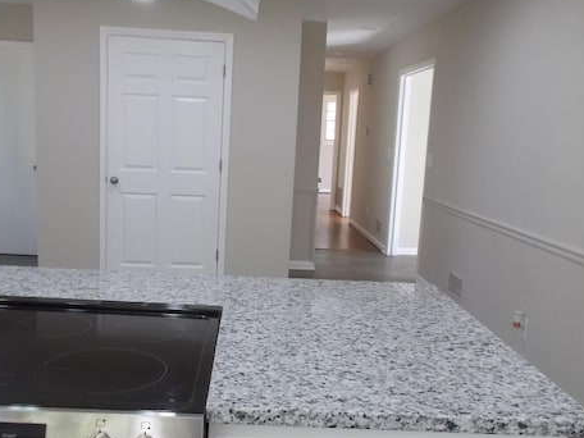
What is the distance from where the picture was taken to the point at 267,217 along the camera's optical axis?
483 centimetres

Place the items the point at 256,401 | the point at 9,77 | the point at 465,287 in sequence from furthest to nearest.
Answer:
the point at 9,77
the point at 465,287
the point at 256,401

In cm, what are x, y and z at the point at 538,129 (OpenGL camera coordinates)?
(136, 49, -356)

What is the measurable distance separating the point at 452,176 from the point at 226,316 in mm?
3793

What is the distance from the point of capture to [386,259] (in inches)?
271

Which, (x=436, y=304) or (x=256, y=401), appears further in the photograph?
(x=436, y=304)

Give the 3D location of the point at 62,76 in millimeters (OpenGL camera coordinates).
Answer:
(-1699, 1055, -4556)

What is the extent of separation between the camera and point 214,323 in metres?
1.43

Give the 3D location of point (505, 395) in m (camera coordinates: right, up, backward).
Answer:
(0.37, -0.31, -1.10)

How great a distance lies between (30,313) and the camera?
145 cm

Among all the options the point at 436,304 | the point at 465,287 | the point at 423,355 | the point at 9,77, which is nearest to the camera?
the point at 423,355

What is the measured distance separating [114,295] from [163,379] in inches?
21.9

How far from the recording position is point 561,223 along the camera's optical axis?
324cm

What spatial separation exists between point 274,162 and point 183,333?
349cm

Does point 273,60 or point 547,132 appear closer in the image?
point 547,132

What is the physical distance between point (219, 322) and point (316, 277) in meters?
4.38

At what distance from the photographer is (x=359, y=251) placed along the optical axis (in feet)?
23.6

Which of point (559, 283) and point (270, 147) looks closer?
point (559, 283)

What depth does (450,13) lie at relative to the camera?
519 centimetres

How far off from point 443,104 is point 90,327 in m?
4.43

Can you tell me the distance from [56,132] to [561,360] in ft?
12.1

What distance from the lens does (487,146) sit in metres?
4.26

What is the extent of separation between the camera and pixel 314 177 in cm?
599
